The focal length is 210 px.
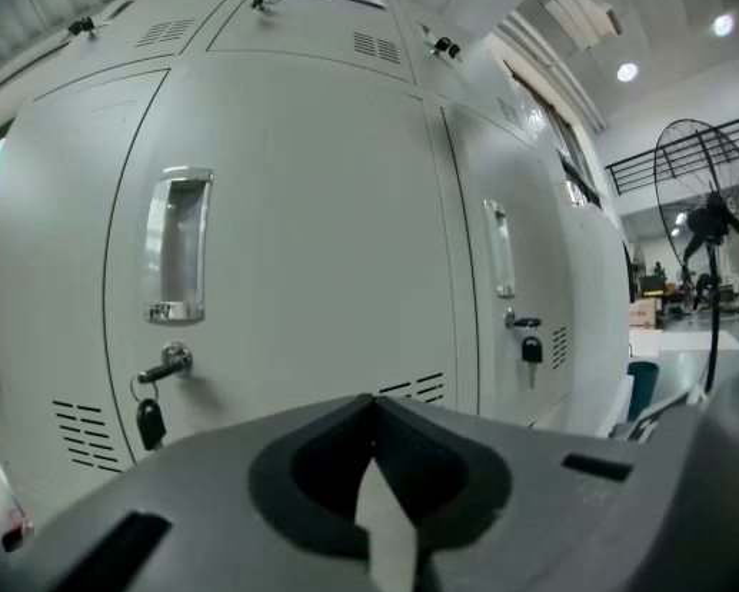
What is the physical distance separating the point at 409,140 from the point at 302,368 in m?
0.23

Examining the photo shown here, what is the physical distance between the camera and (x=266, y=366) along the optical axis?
133mm

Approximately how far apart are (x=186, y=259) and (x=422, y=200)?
0.20 metres

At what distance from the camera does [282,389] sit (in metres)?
0.14

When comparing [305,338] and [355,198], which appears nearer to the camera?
[305,338]

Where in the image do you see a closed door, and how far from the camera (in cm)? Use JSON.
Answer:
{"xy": [293, 280], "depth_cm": 14.5}

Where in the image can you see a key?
(150, 421)

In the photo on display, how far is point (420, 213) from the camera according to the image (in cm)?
18.9

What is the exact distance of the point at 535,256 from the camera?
25.1 centimetres

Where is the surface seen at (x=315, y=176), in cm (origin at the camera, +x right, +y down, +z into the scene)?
(-4.3, -9.4, 15.4)

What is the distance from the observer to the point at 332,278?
0.509 feet

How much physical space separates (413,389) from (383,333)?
0.190 ft

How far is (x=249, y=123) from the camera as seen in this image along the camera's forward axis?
0.14 meters

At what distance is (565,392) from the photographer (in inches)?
11.53

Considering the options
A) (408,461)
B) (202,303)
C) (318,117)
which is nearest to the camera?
(408,461)

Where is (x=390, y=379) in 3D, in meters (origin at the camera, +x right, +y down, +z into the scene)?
(0.017, 0.068, 0.168)

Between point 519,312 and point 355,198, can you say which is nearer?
point 355,198

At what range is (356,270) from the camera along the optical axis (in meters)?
0.16

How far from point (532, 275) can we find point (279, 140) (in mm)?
321
